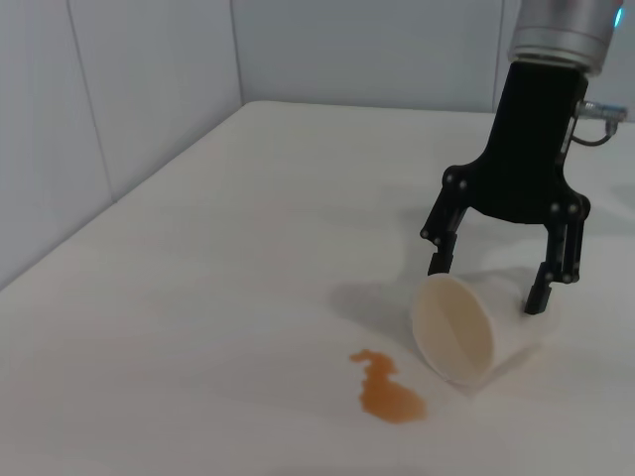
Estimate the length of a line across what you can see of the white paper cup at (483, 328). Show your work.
True span ~ 6.8 cm
Edges: (480, 273), (487, 375)
Span in the image = sqrt((487 - 480)**2 + (375 - 273)**2) = 102 px
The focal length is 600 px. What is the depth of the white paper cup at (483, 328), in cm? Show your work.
Depth = focal length * true span / span in the image = 600 * 6.8 / 102 = 40.0 cm
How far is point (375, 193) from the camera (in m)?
0.663
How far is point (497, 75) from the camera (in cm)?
86.1
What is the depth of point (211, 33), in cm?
85.3
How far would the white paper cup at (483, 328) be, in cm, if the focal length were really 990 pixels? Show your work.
Depth = focal length * true span / span in the image = 990 * 6.8 / 102 = 66.0 cm
